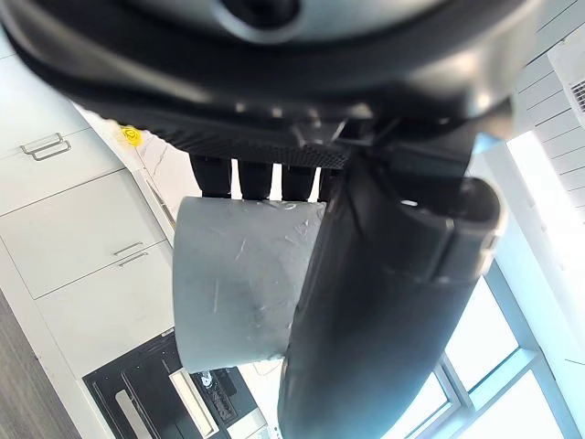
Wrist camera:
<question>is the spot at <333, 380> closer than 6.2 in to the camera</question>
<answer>Yes</answer>
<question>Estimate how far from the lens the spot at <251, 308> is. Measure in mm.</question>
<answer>96 mm</answer>
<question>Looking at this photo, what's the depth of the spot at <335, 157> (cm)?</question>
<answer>8.7 cm</answer>
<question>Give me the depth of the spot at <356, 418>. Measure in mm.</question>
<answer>72 mm</answer>
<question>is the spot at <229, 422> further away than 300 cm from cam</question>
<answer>No</answer>
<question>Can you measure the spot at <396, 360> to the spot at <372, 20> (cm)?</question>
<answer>6.6 cm</answer>
